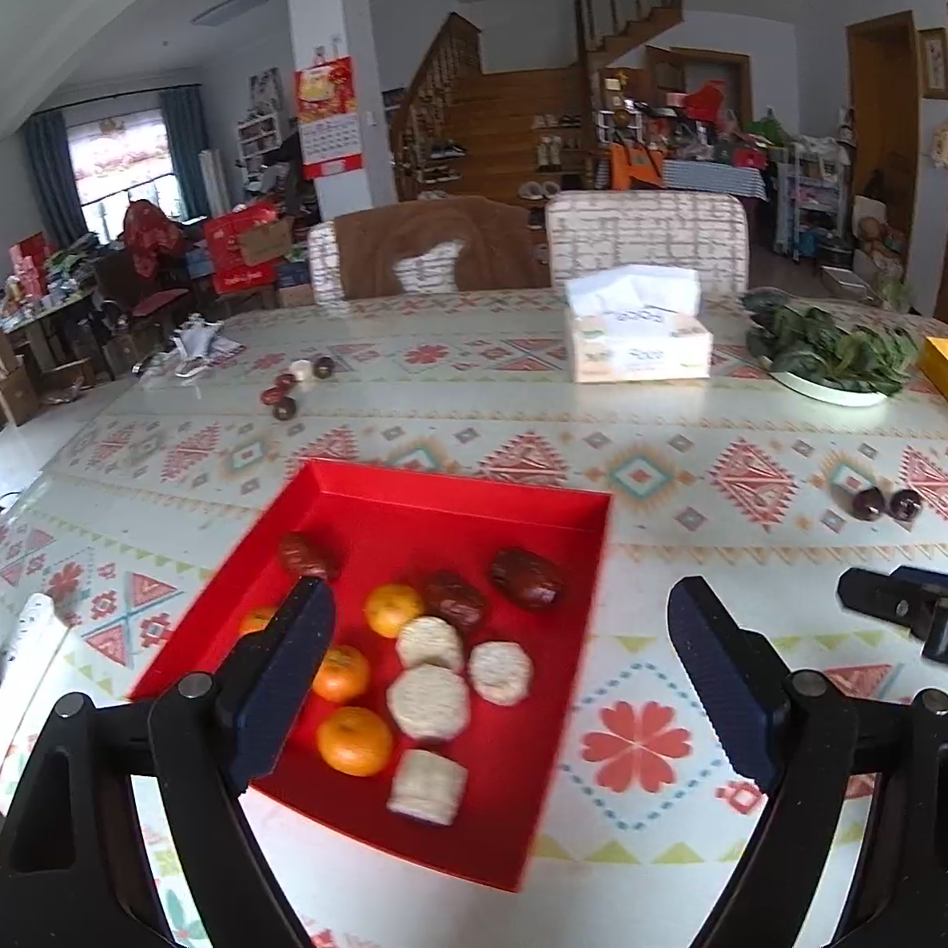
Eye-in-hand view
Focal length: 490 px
If a slot were just wide enough for the orange at pixel x=355, y=743 to pass through, could the tissue box at pixel x=635, y=343 pass through it too?
no

Suppose a drawer is sized exactly for the orange at pixel x=355, y=743. Could the tissue box at pixel x=635, y=343 go in it?
no

To get the tissue box at pixel x=635, y=343 more centred, should the arm rotate the camera a bit left?
no

